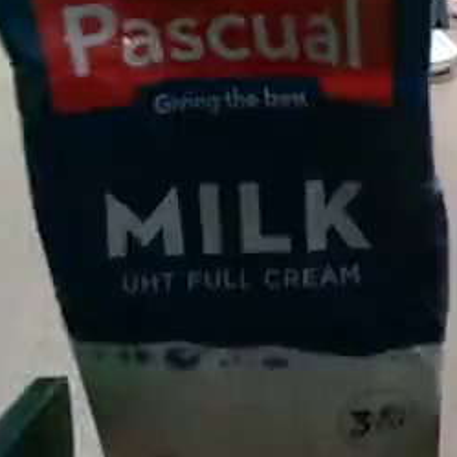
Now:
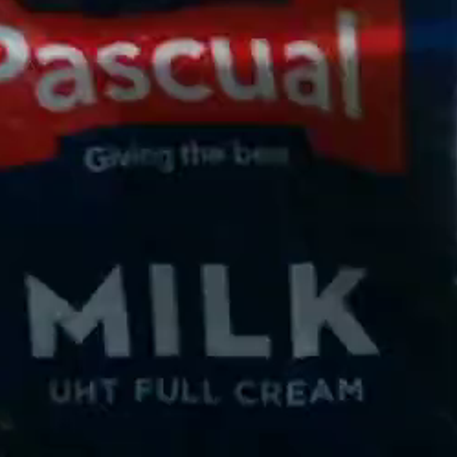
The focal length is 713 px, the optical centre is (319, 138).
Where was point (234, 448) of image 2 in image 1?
[263, 322]
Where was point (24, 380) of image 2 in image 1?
[102, 276]
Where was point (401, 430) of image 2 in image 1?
[387, 304]
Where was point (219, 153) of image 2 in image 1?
[254, 97]
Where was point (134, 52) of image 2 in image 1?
[195, 24]
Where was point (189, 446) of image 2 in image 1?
[229, 321]
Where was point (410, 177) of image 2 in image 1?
[394, 112]
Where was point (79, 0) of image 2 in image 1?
out of view
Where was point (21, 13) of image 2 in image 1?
out of view
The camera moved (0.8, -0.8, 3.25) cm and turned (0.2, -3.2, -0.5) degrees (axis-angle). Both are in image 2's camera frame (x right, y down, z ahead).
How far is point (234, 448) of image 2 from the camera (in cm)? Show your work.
Same point in image 1: (263, 322)
Lens distortion: small
Without the rotation = (263, 322) rotated by (-0.2, 3.2, 0.5) degrees = (301, 324)
Disparity in y = 324 − 448 = -124 px
Pixels from centre = 324 − 138 = 186 px
Depth = (focal length × move down − pixels from centre × move ahead) ÷ disparity = (713 × (-0.8) − 186 × 3.25) ÷ (-124) = (-570.4 − 604.5) ÷ (-124) = -1174.9 ÷ (-124) = 9.5 cm
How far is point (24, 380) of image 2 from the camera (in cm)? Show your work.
Same point in image 1: (102, 276)
Lens distortion: small
Without the rotation = (102, 276) rotated by (-0.2, 3.2, 0.5) degrees = (144, 275)
Disparity in x = 144 − 24 = 120 px
Pixels from centre = 144 − 319 = -175 px
Depth = (focal length × move right − pixels from centre × move ahead) ÷ disparity = (713 × 0.8 − (-175) × 3.25) ÷ 120 = (570.4 − (-568.75)) ÷ 120 = 1139.15 ÷ 120 = 9.5 cm
